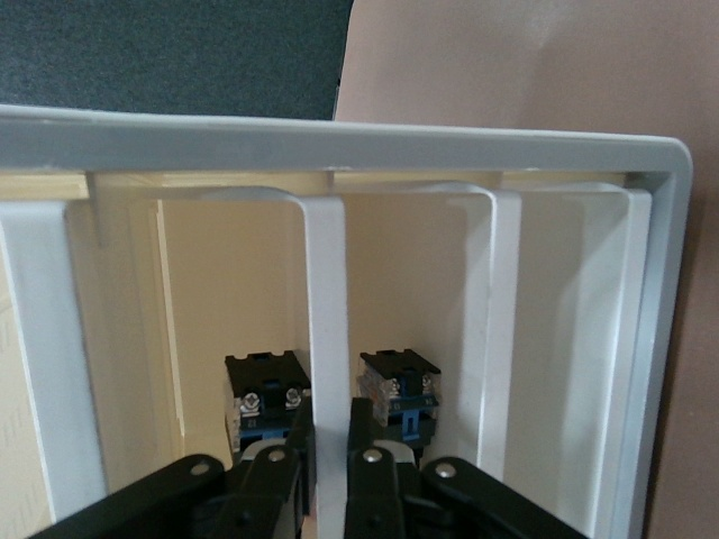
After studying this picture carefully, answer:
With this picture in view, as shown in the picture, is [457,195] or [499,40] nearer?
[457,195]

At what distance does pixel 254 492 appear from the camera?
9.9 cm

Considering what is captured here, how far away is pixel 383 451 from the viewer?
0.120 metres

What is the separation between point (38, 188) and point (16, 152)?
0.012 m

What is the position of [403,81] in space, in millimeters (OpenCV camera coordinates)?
(38, -181, 406)

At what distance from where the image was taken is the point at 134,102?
2359 mm

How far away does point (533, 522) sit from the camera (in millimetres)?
91

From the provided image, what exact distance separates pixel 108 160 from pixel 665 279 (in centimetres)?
19.9

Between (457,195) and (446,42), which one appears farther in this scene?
(446,42)

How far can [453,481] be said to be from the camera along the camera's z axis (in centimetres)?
10.5

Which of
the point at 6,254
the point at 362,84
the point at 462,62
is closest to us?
the point at 6,254

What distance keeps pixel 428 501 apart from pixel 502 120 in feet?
0.816

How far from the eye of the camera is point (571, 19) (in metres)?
0.233

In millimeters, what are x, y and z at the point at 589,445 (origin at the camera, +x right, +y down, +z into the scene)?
(107, 81, 204)

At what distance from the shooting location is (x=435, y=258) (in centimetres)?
19.6

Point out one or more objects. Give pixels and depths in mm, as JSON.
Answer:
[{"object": "drawer", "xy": [326, 303], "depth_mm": 125}]

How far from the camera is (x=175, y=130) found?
10.0 cm

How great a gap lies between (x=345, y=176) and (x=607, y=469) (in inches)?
7.05
